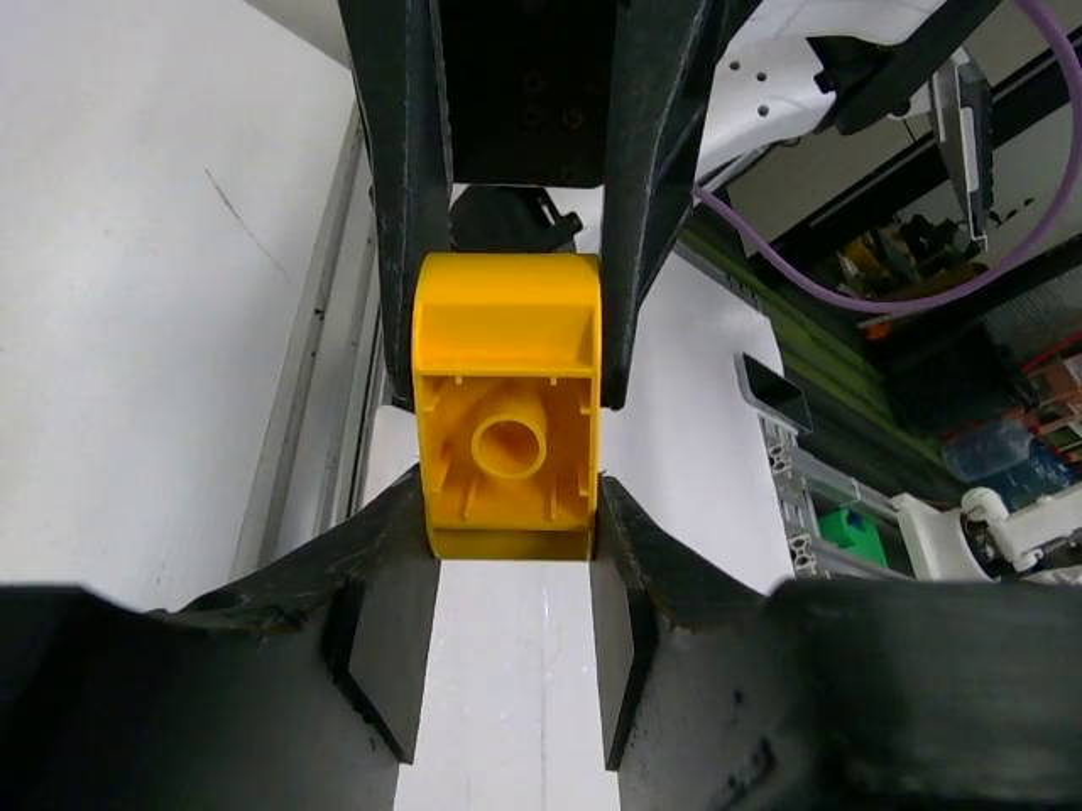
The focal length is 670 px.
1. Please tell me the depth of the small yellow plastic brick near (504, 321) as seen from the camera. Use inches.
about 4.4 in
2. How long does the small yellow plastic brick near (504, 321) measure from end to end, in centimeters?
about 5.9 cm
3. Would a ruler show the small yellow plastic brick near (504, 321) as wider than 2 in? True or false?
false
